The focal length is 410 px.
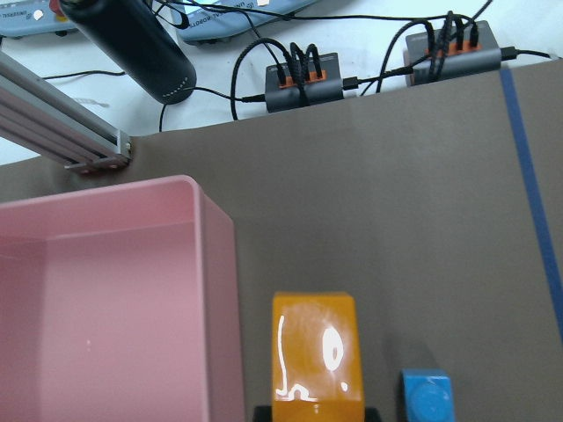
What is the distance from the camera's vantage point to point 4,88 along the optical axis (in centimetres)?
28.0

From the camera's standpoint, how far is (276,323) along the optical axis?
15.7 centimetres

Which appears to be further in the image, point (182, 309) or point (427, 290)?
point (182, 309)

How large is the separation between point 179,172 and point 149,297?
127mm

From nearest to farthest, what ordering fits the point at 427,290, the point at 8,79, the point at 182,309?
1. the point at 8,79
2. the point at 427,290
3. the point at 182,309

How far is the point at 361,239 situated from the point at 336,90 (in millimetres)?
205

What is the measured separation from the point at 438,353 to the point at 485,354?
0.115 feet

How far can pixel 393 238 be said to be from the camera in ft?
1.169

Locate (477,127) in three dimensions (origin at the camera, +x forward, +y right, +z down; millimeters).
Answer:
(362, 173, -73)

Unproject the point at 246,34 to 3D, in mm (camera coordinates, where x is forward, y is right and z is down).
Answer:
(566, -50, -244)

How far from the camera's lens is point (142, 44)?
0.455 m

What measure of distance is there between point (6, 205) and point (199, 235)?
0.565 ft

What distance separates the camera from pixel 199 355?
36.7 centimetres

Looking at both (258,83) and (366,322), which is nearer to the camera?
(366,322)

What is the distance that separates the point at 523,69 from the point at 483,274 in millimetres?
189

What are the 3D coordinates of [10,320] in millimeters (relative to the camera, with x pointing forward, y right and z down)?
(417, -280, 114)

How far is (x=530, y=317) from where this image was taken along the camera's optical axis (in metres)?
0.319

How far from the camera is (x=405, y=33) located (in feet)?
1.682

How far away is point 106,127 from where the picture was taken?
0.395 meters

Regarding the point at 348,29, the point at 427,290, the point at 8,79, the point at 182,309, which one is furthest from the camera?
the point at 348,29

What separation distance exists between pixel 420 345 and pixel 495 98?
0.747 feet

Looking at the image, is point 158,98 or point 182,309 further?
point 158,98

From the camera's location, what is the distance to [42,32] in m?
0.625
